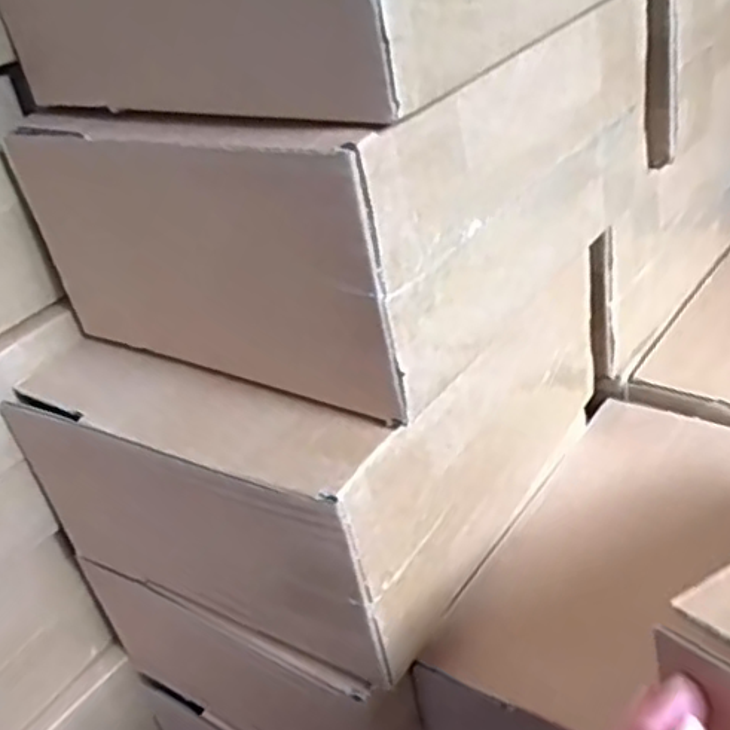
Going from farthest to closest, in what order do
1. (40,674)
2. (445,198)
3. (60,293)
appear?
(40,674) > (60,293) > (445,198)

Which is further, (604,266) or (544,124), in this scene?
(604,266)

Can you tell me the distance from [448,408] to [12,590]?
0.295 meters

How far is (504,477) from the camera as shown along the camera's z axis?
1.545ft

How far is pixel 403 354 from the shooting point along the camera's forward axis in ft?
1.141

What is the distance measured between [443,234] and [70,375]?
0.787 ft

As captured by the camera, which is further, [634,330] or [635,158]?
[634,330]

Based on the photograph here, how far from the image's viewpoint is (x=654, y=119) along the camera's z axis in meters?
0.537

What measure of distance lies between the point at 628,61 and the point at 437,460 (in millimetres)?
240

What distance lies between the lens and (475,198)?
0.365m

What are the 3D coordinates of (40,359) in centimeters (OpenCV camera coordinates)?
(-18.4, -0.3, 47.7)

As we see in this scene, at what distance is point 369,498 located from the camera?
0.359 m

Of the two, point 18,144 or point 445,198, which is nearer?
point 445,198

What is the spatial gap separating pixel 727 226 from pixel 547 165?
35.2 centimetres

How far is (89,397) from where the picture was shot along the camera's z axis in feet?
1.481

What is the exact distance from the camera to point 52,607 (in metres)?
0.536

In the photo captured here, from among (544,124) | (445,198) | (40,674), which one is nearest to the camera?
(445,198)

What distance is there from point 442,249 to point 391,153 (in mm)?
53

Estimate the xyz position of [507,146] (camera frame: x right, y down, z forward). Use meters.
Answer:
(0.064, -0.098, 0.379)

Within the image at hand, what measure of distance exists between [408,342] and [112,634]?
376 mm

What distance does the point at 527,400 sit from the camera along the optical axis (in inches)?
18.69

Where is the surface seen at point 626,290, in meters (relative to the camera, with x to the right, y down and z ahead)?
(0.174, -0.049, 0.560)

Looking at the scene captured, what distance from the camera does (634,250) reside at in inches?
21.68
